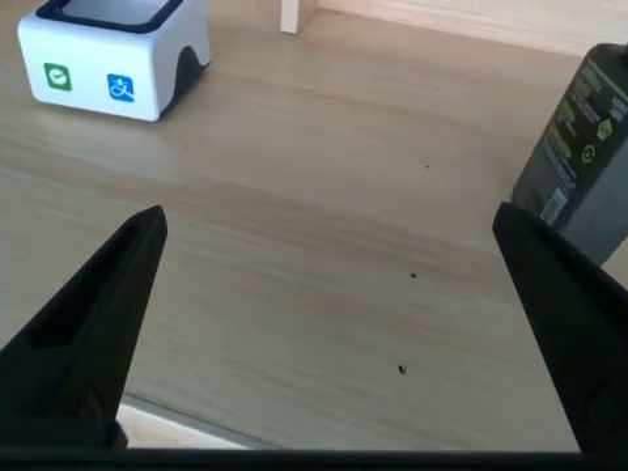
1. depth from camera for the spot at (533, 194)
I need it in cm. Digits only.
24.8
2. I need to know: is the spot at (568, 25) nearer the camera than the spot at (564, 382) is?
No
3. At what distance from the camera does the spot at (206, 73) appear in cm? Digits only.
36.3
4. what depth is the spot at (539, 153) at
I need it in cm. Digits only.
24.5
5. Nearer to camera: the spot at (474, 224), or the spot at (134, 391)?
spot at (134, 391)
